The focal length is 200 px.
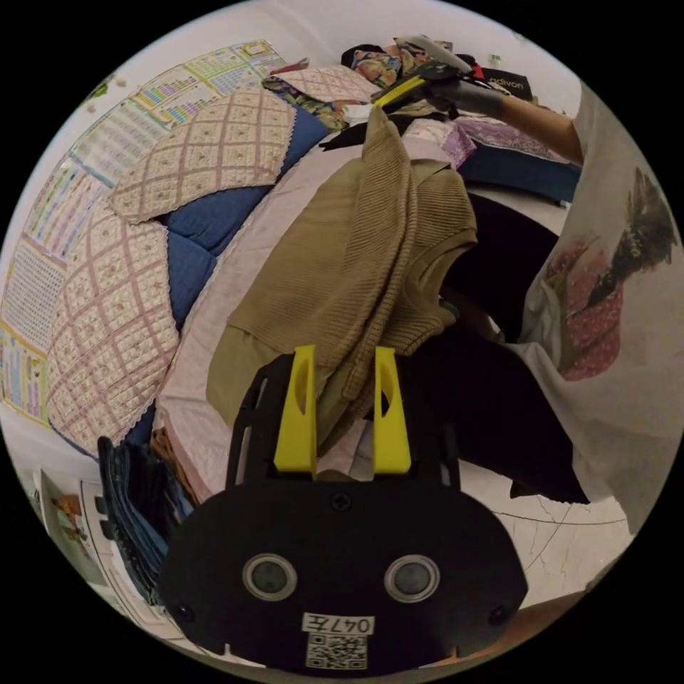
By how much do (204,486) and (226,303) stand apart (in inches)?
26.45

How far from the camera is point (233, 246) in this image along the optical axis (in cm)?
89.0

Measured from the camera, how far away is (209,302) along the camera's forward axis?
0.774m

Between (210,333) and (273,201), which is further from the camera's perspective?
(273,201)

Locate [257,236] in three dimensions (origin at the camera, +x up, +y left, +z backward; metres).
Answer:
(0.495, 0.382, -0.769)

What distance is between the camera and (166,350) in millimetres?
756

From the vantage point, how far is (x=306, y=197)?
72.8 cm

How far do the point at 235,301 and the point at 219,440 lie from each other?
0.483 metres

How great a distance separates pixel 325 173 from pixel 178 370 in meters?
1.159

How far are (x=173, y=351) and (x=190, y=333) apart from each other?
0.156 m

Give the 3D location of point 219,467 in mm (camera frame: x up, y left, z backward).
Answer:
(-369, 383, -487)

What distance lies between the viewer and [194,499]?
18.29 inches

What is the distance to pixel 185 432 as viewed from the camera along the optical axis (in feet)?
1.962

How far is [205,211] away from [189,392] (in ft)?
2.956

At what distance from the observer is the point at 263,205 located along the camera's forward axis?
0.874 metres

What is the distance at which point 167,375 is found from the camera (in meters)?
0.774

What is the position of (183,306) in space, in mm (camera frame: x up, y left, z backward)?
(211, 796, -800)

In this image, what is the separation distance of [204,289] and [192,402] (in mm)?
576

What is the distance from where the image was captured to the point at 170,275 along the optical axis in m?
0.713

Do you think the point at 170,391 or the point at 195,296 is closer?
the point at 170,391
